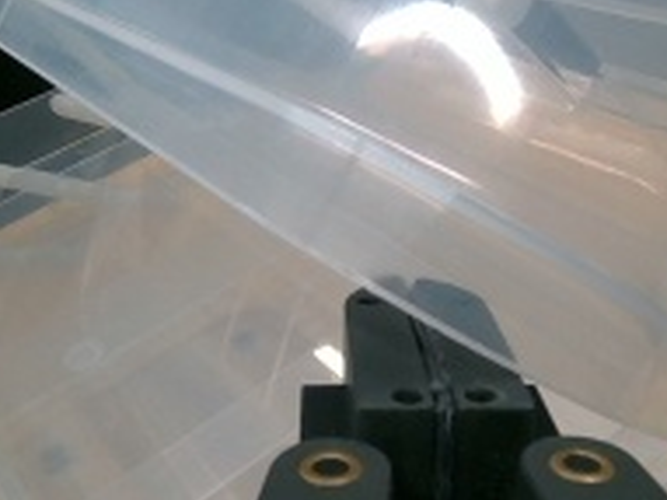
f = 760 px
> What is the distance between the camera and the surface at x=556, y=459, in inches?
3 inches
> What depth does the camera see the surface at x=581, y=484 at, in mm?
65 millimeters
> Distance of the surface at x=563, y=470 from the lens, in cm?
7 centimeters
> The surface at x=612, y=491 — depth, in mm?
64 millimeters
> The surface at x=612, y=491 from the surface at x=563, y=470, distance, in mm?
5 millimeters
